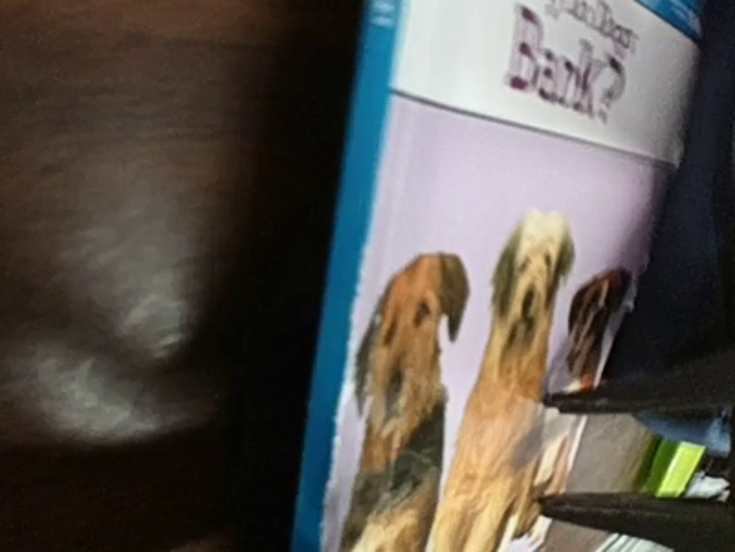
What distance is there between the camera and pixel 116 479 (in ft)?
0.28

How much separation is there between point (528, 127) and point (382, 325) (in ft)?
0.18

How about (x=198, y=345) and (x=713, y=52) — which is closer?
(x=198, y=345)

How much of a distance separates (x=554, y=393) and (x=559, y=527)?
0.411ft

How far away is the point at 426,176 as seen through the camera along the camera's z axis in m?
0.11

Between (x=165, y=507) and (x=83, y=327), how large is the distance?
0.04m

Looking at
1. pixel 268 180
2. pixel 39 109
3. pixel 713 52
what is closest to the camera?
pixel 39 109

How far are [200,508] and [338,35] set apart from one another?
8.1 cm

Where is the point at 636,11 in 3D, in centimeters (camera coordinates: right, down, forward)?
(7.0, -6.8, 13.9)

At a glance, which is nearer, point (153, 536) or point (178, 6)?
point (178, 6)

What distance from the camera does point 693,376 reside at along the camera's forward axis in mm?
148

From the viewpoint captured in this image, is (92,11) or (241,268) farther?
(241,268)

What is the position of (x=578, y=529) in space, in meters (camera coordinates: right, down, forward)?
(0.111, 0.133, 0.294)

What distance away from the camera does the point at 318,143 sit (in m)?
0.09

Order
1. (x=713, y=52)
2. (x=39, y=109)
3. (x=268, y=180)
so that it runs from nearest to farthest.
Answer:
(x=39, y=109), (x=268, y=180), (x=713, y=52)

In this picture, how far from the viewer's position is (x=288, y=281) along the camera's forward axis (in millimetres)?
97

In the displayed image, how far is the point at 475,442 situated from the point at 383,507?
3.8cm

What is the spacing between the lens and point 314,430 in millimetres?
99

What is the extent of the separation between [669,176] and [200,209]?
0.16 m

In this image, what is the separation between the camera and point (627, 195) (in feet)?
0.55

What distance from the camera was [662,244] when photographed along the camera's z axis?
0.19 meters

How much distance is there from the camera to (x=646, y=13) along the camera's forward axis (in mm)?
143

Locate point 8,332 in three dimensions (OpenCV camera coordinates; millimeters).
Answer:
(-44, 7, 67)
